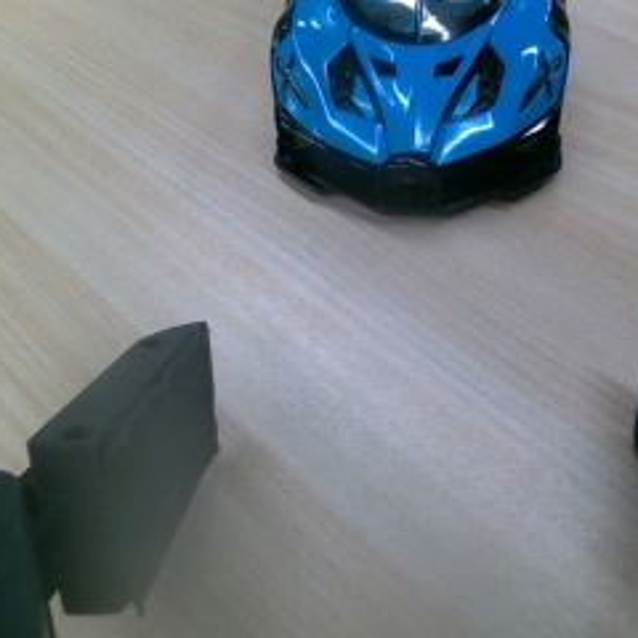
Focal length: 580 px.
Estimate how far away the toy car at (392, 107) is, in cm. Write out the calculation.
Real size ~ 6.3 cm
Opposite edges: (275, 107), (562, 107)
Size in the image = 562 - 275 = 287 px
Distance from the camera = focal length * real size / size in the image = 580 * 6.3 / 287 = 12.7 cm
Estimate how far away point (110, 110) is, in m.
0.158
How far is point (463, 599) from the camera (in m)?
0.091
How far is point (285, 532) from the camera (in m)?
0.098
